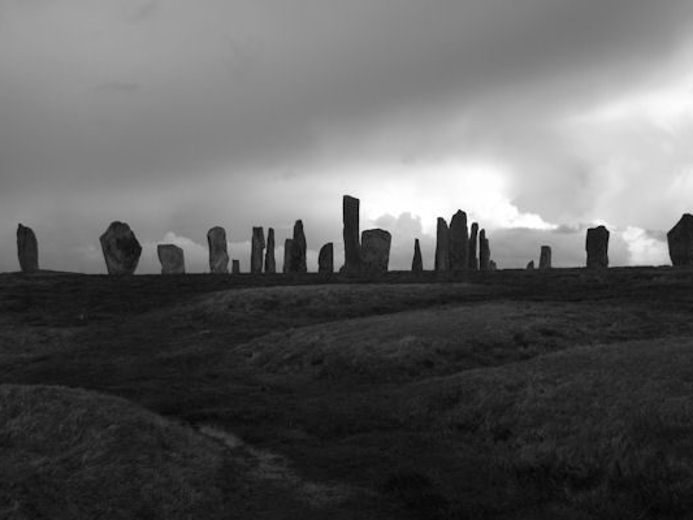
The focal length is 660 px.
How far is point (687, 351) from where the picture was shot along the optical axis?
758 inches

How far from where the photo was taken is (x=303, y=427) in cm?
1704

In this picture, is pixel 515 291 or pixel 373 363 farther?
pixel 515 291

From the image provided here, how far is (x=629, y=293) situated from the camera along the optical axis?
36.6 metres

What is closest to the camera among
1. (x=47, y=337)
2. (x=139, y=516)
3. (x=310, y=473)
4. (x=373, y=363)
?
(x=139, y=516)

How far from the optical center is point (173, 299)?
44.7m

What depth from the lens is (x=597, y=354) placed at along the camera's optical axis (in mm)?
20397

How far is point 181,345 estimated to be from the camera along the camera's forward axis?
31243mm

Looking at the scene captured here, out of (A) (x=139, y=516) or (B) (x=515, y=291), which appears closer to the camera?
(A) (x=139, y=516)

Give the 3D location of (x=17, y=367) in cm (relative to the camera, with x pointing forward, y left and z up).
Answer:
(2845, 1417, -462)

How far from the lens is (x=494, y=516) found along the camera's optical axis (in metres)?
11.3

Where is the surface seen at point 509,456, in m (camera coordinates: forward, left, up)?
(13.92, -3.42, -4.14)

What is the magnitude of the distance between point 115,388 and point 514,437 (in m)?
13.0

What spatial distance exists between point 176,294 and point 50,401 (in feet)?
99.1

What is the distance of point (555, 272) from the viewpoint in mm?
47918

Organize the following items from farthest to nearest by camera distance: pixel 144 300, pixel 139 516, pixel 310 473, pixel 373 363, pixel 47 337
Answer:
1. pixel 144 300
2. pixel 47 337
3. pixel 373 363
4. pixel 310 473
5. pixel 139 516

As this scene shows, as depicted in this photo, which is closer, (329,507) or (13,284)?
(329,507)

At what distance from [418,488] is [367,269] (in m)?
45.2

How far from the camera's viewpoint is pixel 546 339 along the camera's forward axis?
25.8 meters

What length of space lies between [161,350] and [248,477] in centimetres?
1846

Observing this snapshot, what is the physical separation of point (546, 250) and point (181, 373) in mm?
57543

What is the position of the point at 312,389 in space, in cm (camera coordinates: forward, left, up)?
(2213, 113, -433)

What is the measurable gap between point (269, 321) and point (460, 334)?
1302 centimetres
